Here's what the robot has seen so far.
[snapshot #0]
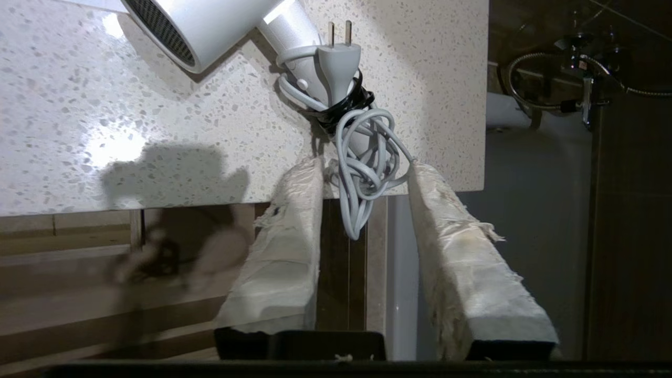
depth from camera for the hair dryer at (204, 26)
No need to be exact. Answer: about 8 in
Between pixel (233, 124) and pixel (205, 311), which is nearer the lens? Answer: pixel (233, 124)
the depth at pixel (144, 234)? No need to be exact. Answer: about 29 in
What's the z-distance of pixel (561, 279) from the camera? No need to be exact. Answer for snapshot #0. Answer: about 39 in
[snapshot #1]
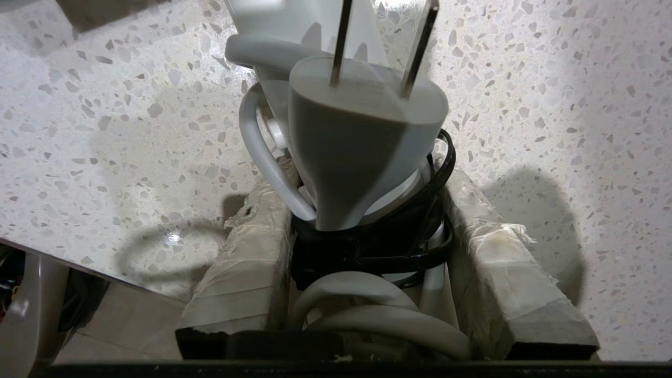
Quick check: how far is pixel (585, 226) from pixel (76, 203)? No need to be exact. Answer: about 9 in
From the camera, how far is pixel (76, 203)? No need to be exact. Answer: about 5 in
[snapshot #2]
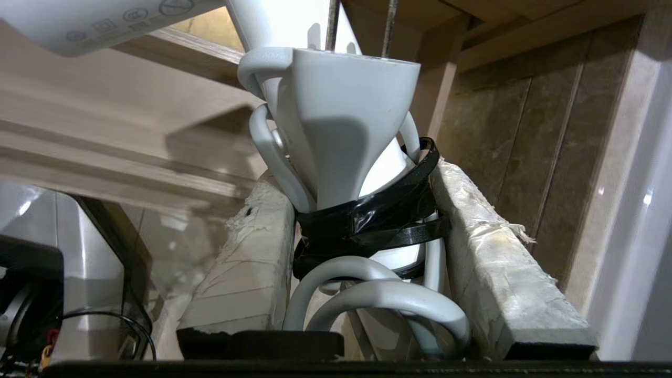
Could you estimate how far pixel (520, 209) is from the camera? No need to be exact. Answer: about 20 in
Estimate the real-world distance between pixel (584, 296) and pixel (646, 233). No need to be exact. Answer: about 4 in
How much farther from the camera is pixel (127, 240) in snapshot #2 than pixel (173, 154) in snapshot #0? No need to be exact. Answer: 16 in
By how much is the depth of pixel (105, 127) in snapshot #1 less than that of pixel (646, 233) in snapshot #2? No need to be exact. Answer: 11 in
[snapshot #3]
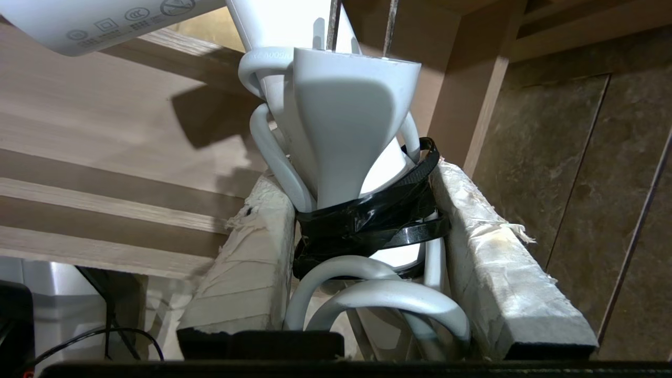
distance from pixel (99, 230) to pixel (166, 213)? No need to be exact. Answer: about 3 in
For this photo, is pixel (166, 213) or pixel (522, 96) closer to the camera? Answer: pixel (166, 213)
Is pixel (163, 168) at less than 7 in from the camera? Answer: nope
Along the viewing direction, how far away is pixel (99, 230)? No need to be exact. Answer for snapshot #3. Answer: about 12 in
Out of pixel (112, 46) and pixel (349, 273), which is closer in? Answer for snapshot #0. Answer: pixel (112, 46)
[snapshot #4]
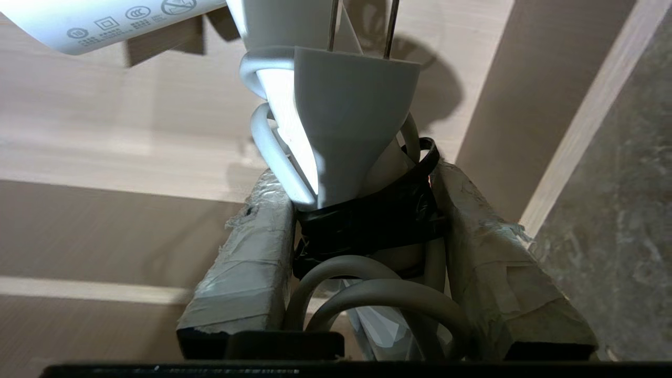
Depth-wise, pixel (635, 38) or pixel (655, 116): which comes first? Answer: pixel (635, 38)
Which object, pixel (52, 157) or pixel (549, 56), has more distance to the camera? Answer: pixel (52, 157)
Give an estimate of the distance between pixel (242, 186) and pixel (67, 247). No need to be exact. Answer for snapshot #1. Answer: about 3 in
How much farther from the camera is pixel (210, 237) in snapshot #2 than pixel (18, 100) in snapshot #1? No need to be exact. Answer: 28 in
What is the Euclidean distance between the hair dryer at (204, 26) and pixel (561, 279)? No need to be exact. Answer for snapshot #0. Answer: about 45 in
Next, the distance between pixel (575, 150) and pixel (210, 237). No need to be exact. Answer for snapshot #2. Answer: about 30 in
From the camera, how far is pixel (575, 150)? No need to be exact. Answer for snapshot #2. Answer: about 17 in
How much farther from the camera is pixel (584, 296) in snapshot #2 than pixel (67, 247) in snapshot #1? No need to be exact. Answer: 11 in
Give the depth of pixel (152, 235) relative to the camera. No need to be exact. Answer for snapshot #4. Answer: about 12 in
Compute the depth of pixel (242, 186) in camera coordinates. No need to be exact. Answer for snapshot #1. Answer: about 5 in
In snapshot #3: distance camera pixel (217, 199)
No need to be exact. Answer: about 18 in
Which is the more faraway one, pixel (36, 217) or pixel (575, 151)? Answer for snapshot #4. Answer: pixel (36, 217)
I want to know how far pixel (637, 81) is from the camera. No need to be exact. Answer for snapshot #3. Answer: about 15 in
